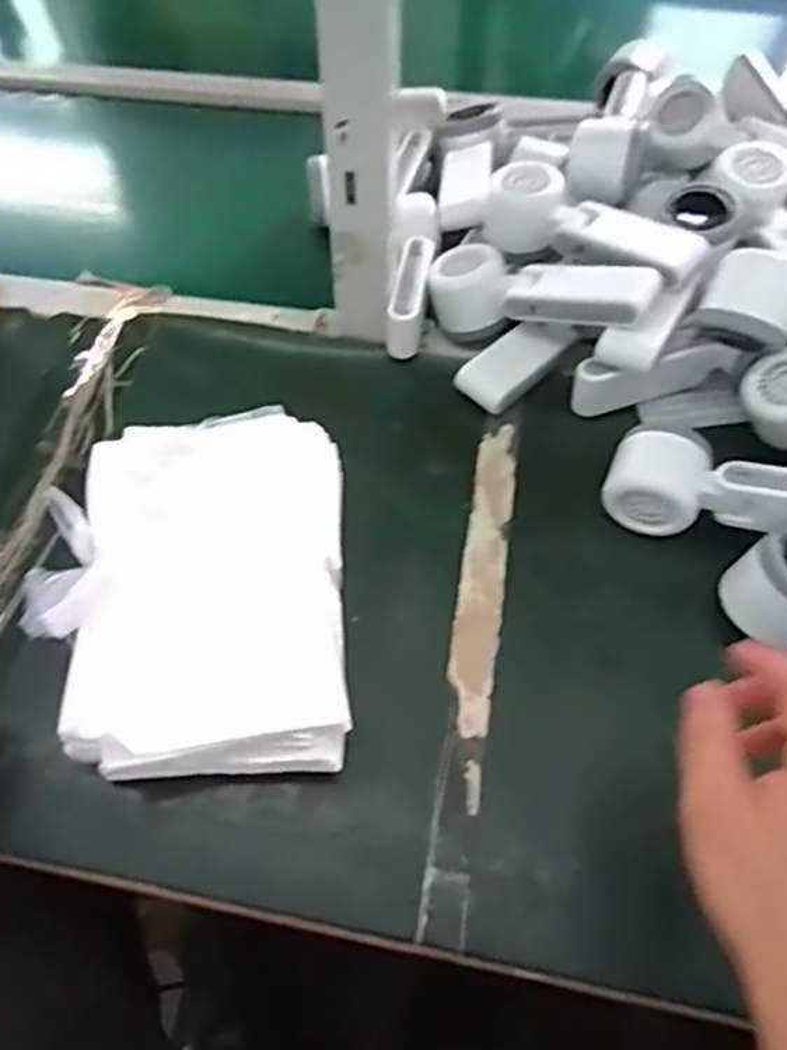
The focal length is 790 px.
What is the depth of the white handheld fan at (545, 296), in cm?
57.6
